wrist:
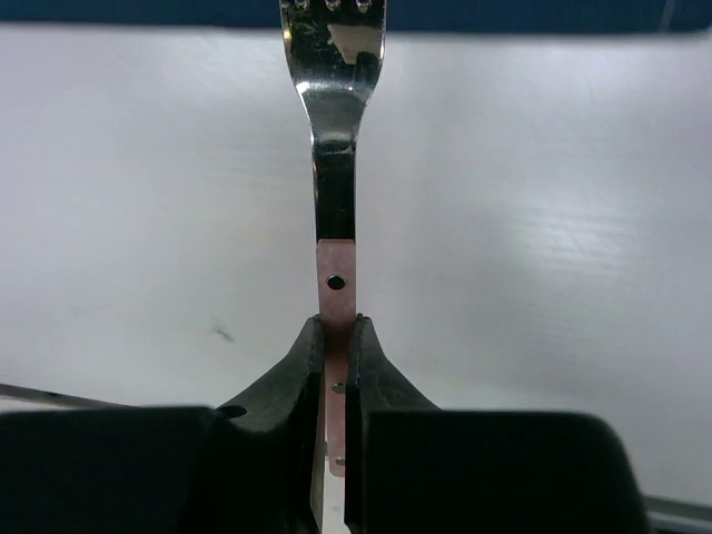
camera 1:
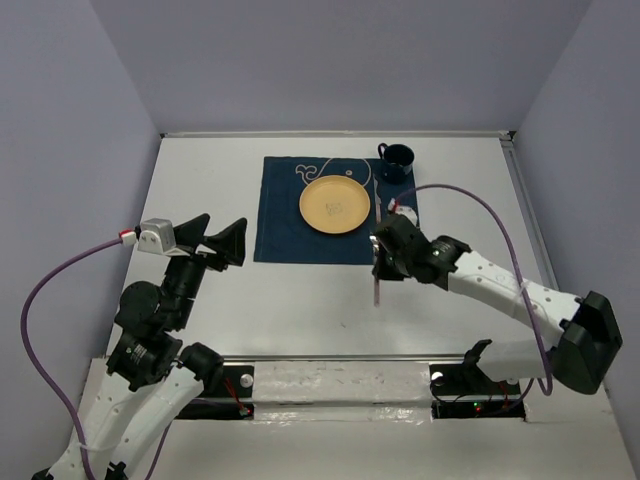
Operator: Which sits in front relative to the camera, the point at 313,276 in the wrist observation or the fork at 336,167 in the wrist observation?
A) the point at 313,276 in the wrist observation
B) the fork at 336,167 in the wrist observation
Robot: B
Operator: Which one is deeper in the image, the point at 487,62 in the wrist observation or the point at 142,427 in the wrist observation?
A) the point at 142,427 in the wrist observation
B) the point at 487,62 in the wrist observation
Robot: B
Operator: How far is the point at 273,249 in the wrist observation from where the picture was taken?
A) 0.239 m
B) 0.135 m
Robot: A
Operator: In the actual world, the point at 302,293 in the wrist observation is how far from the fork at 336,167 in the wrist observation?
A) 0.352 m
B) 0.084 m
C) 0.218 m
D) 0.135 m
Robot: D
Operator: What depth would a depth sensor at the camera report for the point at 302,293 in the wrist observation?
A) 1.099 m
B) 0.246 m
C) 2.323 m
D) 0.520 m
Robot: B
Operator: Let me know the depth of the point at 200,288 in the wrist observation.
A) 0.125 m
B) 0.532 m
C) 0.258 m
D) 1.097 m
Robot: C
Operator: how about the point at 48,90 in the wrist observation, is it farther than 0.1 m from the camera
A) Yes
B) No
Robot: A
